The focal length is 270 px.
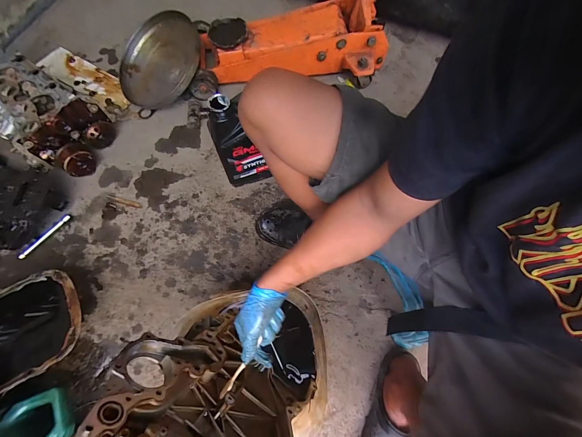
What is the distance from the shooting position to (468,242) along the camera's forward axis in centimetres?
32.7

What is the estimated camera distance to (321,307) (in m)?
0.698

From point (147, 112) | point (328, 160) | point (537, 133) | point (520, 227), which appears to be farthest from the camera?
point (147, 112)

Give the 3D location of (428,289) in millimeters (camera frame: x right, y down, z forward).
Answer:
(204, 105, 407)

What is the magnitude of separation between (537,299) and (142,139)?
100.4cm

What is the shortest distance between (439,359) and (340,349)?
341 millimetres

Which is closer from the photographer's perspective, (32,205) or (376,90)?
(32,205)

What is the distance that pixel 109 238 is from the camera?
759 millimetres

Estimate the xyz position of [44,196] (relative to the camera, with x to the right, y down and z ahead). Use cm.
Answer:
(-68.6, -6.2, 75.9)

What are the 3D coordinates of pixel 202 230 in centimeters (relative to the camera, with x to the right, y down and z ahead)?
(-24.8, 3.5, 76.4)

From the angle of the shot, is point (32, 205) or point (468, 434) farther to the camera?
point (32, 205)

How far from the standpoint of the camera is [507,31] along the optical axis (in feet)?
0.576

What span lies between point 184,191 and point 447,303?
2.360ft

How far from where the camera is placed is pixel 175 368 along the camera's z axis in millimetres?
415

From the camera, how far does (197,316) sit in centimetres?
61.7

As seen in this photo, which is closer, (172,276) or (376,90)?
(172,276)

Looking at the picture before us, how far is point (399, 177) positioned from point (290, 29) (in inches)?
30.39

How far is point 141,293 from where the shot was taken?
0.708 m

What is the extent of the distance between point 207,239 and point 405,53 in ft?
3.088

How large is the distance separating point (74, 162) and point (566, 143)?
1.018 m

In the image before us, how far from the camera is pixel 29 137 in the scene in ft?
2.358

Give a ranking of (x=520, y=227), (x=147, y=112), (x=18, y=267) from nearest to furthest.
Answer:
1. (x=520, y=227)
2. (x=18, y=267)
3. (x=147, y=112)

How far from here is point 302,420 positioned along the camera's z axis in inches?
21.89
